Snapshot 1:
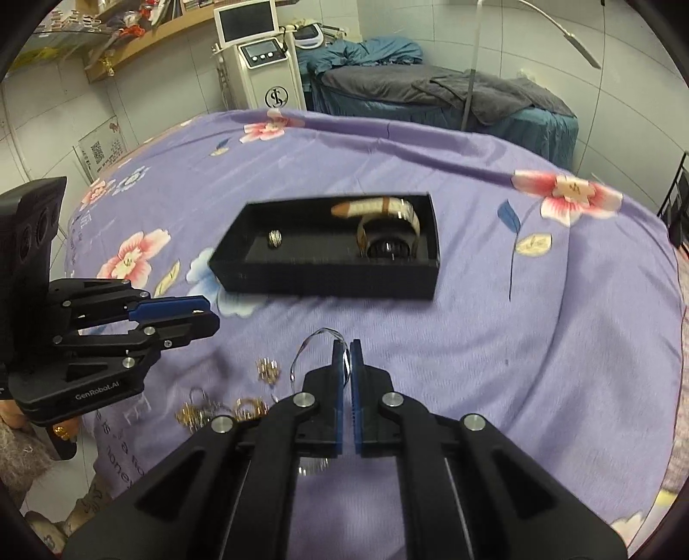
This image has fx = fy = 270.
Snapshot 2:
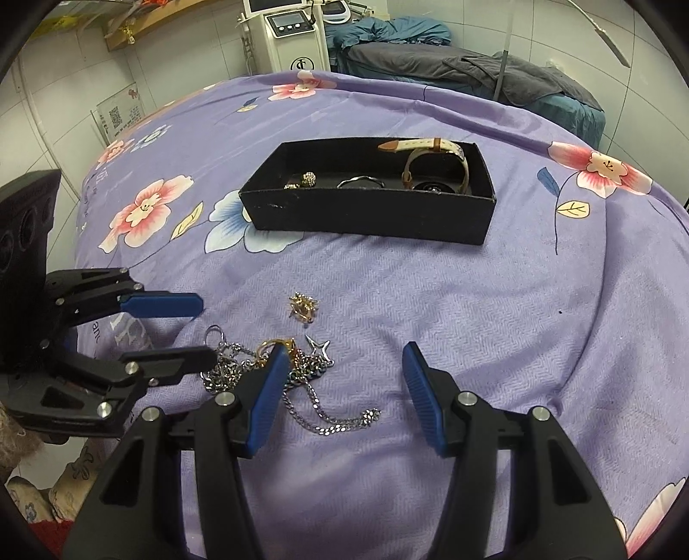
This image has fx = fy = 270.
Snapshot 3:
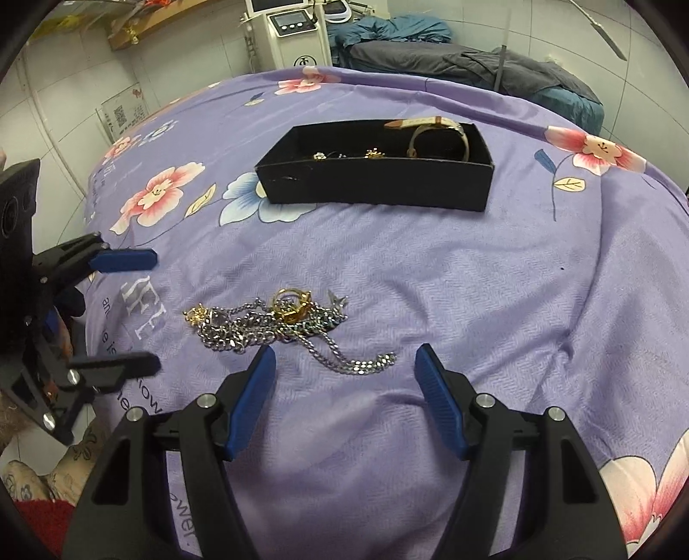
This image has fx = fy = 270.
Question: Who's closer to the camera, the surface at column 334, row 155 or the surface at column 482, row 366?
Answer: Closer: the surface at column 482, row 366

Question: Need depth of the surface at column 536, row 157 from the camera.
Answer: Roughly 22.3 cm from the viewpoint.

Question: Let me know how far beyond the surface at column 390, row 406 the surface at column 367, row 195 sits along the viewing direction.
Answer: Approximately 9.9 cm.

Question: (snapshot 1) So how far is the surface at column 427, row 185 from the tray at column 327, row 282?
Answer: About 20.1 cm apart.

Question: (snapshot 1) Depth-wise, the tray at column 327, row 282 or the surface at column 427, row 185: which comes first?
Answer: The tray at column 327, row 282, I think.

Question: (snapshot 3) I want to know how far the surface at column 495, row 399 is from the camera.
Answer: Roughly 7.3 cm.

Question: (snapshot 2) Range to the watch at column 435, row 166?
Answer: 22.7 cm, roughly.

